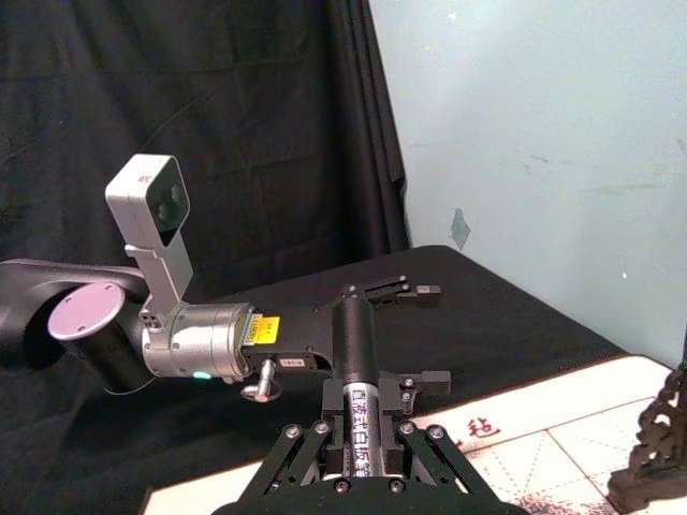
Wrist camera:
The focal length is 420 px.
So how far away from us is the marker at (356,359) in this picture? approximately 157 millimetres
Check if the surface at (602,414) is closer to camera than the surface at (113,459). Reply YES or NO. YES
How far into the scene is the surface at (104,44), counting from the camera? approximately 740 millimetres
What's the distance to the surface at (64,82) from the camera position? approximately 729 millimetres
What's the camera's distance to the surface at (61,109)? approximately 736 millimetres
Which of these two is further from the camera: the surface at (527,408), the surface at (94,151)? the surface at (94,151)
